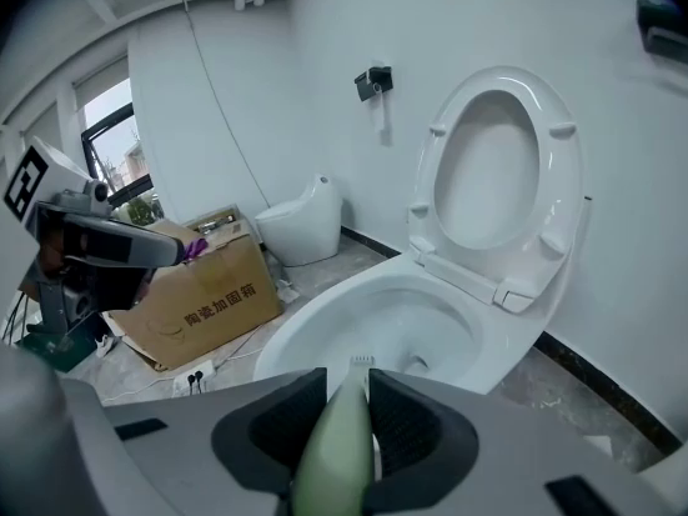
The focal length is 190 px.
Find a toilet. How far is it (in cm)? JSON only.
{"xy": [300, 231], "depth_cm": 128.7}
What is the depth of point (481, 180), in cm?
33.2
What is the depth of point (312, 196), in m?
1.196
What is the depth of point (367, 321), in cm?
50.0
